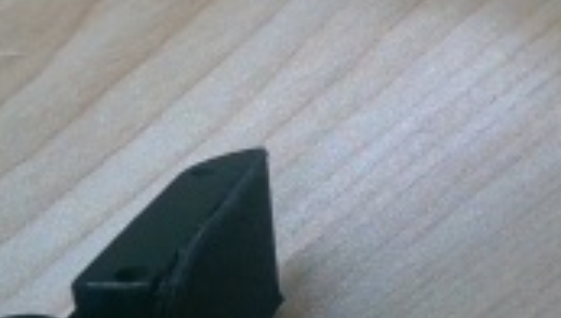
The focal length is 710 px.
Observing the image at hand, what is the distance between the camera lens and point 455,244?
10.5 centimetres

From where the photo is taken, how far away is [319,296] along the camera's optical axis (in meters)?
0.105

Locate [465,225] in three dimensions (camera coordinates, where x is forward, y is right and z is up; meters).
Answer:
(0.106, 0.029, -0.010)

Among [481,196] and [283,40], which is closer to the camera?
[481,196]

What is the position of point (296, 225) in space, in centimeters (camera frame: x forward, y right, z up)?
(11.2, 0.3, -1.0)

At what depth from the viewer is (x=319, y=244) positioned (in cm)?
11.0

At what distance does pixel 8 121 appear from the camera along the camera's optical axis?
0.133m

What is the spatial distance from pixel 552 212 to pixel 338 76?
44 mm

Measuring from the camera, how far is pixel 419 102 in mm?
119

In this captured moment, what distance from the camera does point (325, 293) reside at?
10.5 centimetres

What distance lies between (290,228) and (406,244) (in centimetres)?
1.8

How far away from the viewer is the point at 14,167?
0.420 ft

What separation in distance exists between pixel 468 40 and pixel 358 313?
0.054 m

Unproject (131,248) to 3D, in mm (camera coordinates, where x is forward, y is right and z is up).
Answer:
(73, -14, -9)

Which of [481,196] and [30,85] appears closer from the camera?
[481,196]

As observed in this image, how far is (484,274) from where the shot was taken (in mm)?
101

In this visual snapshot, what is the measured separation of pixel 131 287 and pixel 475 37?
82 millimetres

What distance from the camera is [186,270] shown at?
0.230 ft

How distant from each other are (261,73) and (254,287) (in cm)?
5.2

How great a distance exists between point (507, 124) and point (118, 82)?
0.224 feet
